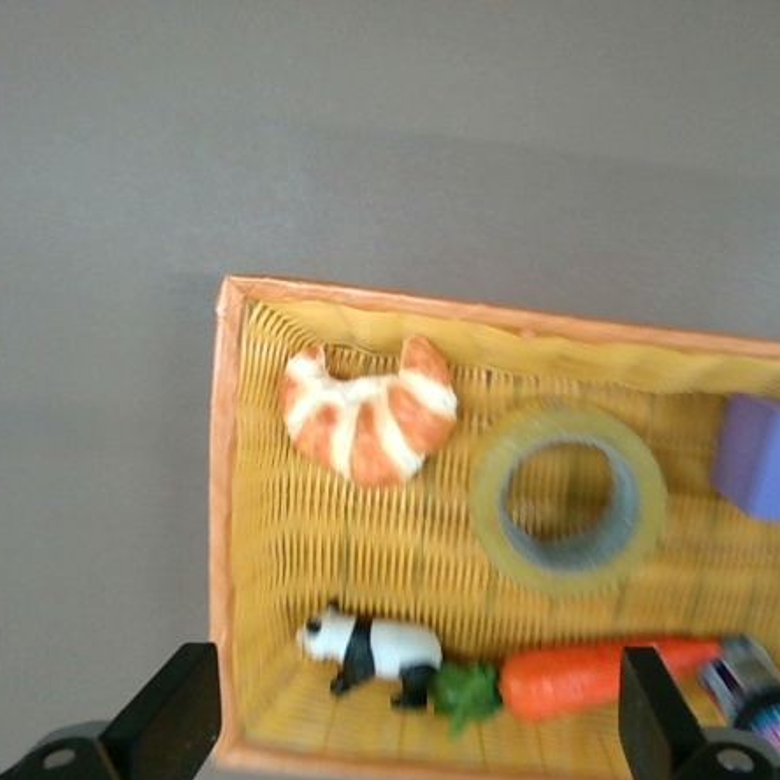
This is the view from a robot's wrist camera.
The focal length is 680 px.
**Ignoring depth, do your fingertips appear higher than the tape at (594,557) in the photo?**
no

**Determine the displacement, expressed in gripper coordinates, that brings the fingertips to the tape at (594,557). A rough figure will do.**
right 9 centimetres, down 4 centimetres, forward 24 centimetres

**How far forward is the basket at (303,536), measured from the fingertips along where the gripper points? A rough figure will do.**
roughly 27 centimetres

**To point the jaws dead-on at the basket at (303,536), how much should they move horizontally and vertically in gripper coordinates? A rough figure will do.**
left 9 centimetres, down 3 centimetres

